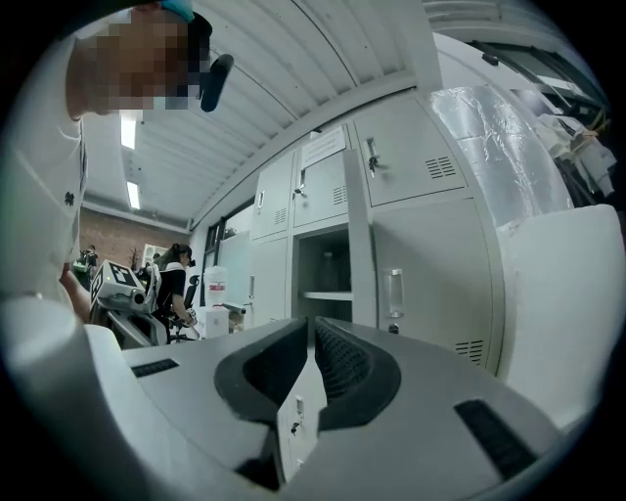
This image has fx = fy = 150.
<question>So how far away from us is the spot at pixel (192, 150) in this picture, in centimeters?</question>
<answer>154.5 centimeters</answer>
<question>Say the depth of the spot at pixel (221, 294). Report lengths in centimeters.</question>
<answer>162.4 centimeters</answer>
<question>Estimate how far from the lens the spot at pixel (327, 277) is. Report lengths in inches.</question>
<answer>27.6 inches</answer>
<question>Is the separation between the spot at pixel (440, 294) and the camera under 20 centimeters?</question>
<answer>nope</answer>
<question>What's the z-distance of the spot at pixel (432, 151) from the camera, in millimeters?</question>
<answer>303 millimeters</answer>
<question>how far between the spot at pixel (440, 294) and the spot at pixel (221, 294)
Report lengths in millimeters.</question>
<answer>2026 millimeters</answer>
